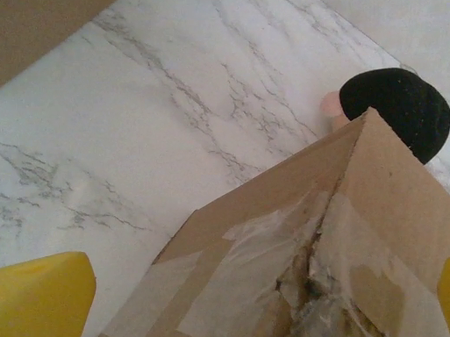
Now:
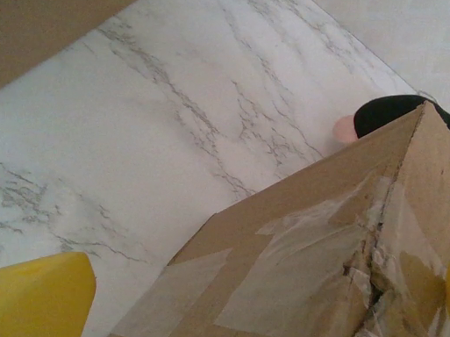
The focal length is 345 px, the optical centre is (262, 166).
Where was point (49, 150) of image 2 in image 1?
[57, 134]
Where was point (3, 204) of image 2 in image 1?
[20, 182]
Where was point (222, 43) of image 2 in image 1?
[210, 28]
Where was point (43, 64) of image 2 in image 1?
[46, 56]
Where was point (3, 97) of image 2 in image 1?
[13, 88]
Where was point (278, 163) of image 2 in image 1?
[269, 139]
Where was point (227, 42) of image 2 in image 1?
[216, 27]
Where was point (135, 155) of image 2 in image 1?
[135, 136]
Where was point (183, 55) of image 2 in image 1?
[174, 42]
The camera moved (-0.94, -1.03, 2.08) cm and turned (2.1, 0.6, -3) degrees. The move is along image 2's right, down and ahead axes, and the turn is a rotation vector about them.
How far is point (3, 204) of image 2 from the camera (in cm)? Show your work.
Match in image 1: (20, 182)
Lens distortion: too large to triangulate
Depth ≈ 17.3 cm
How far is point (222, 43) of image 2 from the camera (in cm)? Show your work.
Match in image 1: (210, 28)
Lens distortion: small
With the camera's turn undone = (210, 28) rotated by (-2.1, -0.6, 3) degrees = (214, 40)
Parallax in x = 214 - 222 = -8 px, too small to triangulate
Depth ≈ 29.9 cm
